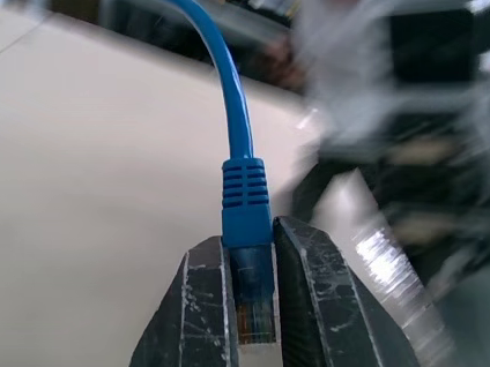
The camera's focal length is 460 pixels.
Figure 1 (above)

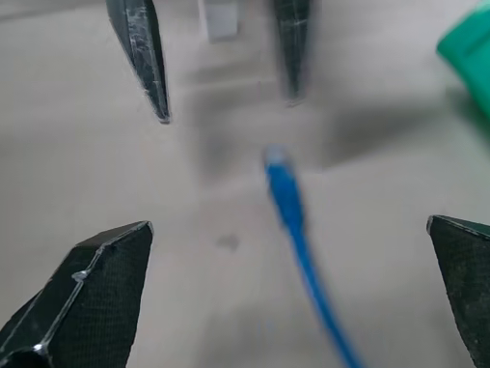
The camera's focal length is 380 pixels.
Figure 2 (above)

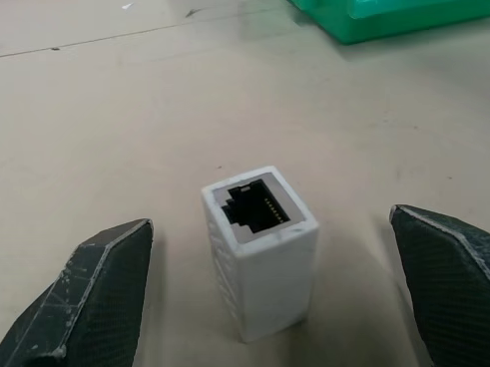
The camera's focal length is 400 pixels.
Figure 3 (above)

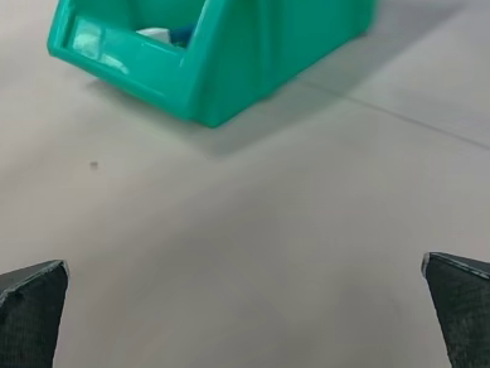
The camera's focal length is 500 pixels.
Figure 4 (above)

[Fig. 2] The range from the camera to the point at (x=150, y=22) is 5.4 inches.
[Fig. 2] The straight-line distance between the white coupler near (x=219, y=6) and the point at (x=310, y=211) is 4.8 inches.
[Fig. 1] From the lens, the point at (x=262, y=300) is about 3.5 inches away.
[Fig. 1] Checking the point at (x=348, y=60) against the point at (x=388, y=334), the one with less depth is the point at (x=388, y=334).
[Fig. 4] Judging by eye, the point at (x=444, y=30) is 11.5 inches from the camera.
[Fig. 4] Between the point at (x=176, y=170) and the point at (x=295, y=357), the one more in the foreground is the point at (x=295, y=357).
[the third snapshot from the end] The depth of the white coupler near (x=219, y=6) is 8.0 inches.
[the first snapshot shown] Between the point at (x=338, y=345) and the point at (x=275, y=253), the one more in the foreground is the point at (x=338, y=345).
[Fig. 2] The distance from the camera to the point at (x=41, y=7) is 9.3 inches.
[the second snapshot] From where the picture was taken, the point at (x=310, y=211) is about 6.0 inches away.
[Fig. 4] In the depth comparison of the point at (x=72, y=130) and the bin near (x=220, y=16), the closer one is the bin near (x=220, y=16).
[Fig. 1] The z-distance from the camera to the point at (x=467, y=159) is 7.2 inches.
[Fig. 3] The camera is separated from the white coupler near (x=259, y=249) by 3.0 inches.
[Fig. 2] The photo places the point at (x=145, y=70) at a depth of 5.3 inches.
